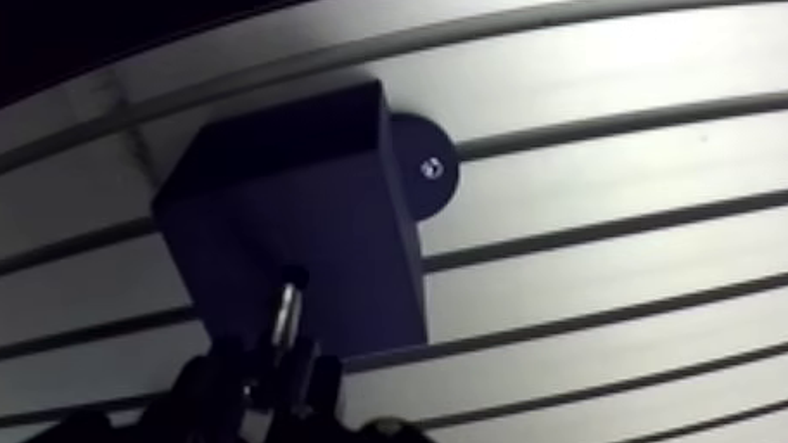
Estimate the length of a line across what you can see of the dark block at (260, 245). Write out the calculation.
Physical size: about 7.6 cm
Opposite edges: (178, 266), (406, 210)
Size in pixels = sqrt((406 - 178)^2 + (266 - 210)^2) = 235 px
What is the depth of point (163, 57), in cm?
23.6
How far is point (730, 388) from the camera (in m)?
0.343
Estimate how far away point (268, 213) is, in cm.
19.9
